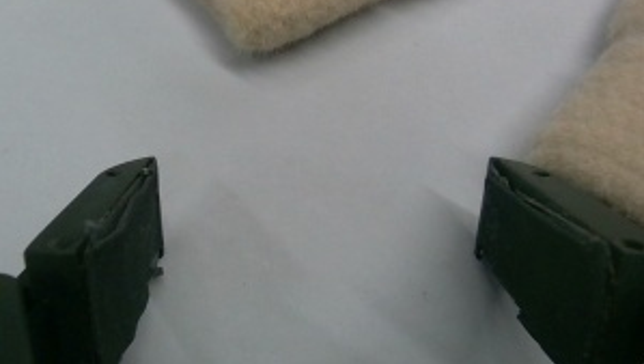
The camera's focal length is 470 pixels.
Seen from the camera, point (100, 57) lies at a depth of one hundred twenty-seven millimetres.
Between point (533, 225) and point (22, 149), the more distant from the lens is point (22, 149).
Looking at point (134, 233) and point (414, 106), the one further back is point (414, 106).
